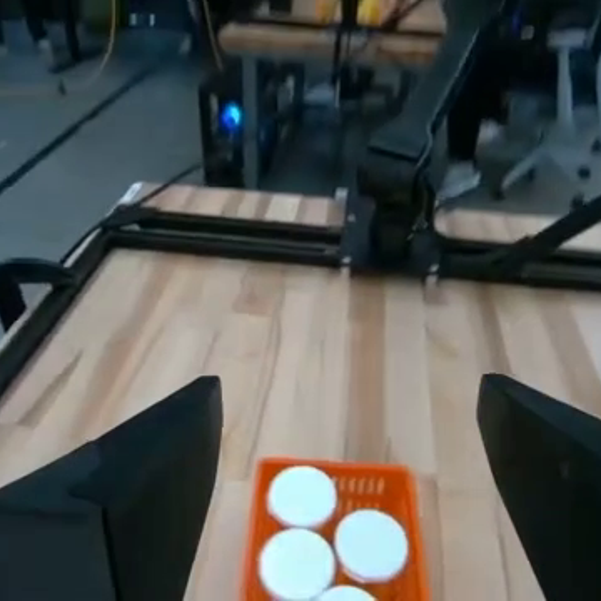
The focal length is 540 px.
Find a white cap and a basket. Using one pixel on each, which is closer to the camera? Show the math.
White cap: pixel (296, 560), depth ~ 32.3 cm
Basket: pixel (374, 486), depth ~ 39.8 cm
Compare the depths: 32.3 < 39.8
Closer: white cap
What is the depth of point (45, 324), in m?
0.571
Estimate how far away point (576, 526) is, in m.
0.074
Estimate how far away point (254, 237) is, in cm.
72.4
